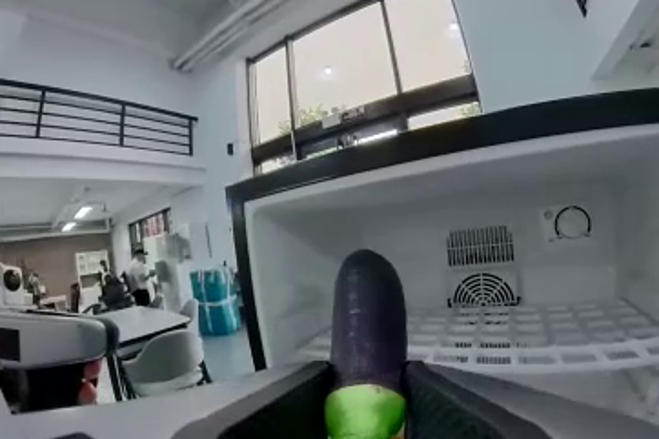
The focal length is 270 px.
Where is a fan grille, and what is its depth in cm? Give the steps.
Position in the image: (483, 288)
Edges: (454, 290), (512, 290)
Size in pixels = 512 - 454 = 58 px
Physical size ≈ 7.7 cm
Distance from the camera = focal length × physical size / size in pixels = 270 × 7.7 / 58 = 35.8 cm
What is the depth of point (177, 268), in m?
4.24
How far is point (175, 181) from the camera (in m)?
4.02
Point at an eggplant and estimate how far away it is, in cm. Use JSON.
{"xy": [364, 408], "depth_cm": 8.8}
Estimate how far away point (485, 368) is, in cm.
19.2
